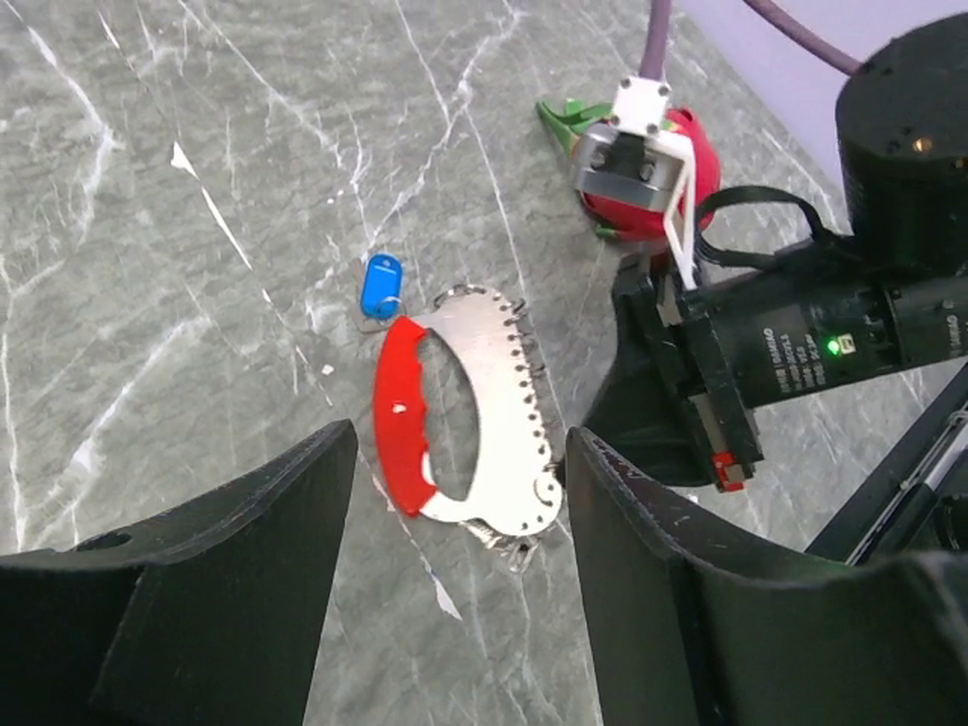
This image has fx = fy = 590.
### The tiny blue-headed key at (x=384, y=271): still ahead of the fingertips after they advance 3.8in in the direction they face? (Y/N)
Y.

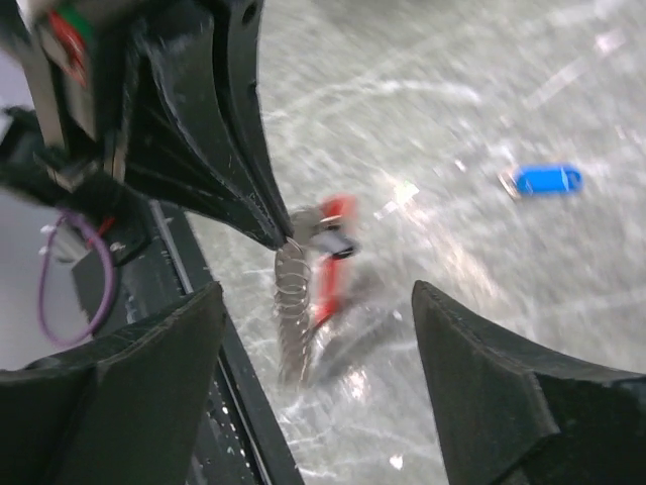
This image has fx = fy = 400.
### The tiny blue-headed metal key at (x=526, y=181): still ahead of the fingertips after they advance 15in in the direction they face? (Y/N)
N.

